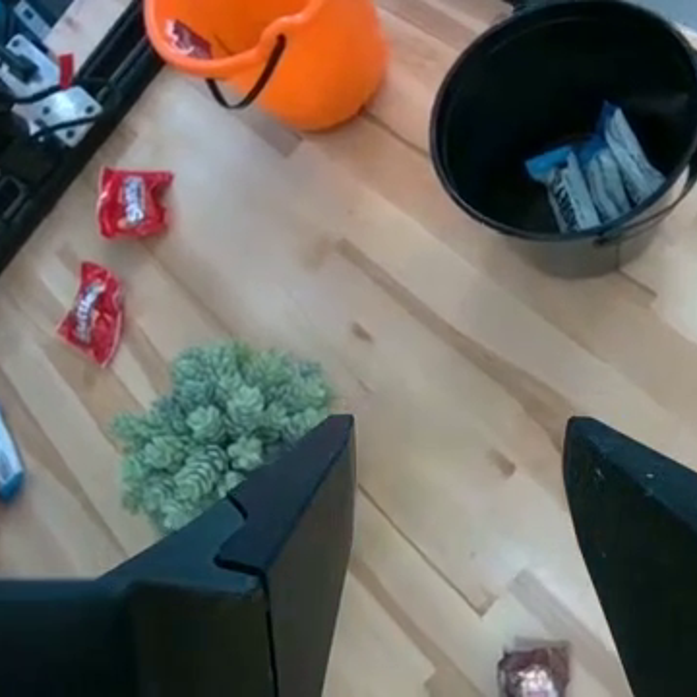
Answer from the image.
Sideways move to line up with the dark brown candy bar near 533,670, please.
Just about 2.2 in right.

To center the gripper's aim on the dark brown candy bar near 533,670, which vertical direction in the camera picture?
Down from the camera's view.

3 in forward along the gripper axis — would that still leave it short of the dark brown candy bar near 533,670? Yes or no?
yes

